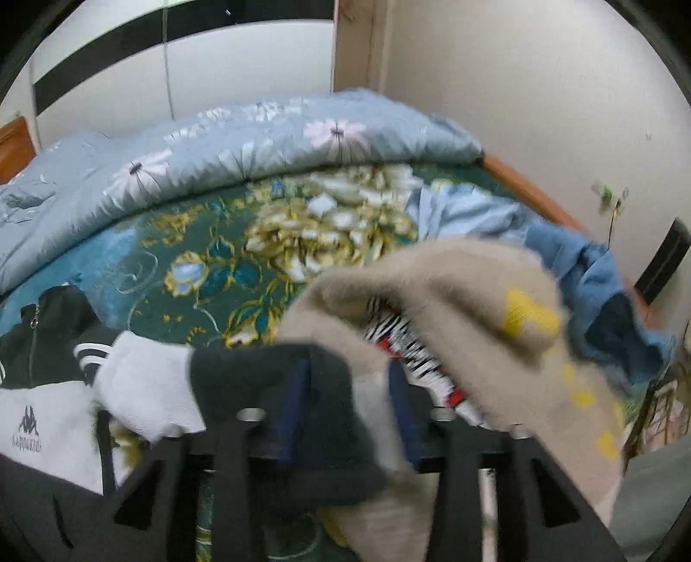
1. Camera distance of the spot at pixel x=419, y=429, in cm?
Approximately 7.5 centimeters.
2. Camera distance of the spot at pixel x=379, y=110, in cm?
Approximately 62.4 centimeters.
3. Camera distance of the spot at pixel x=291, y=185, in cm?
Approximately 44.8 centimeters.
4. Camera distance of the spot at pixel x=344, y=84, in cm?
Approximately 247.5 centimeters.
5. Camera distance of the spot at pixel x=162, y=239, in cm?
Approximately 34.9 centimeters.
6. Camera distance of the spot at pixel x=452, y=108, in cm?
Approximately 171.8 centimeters.
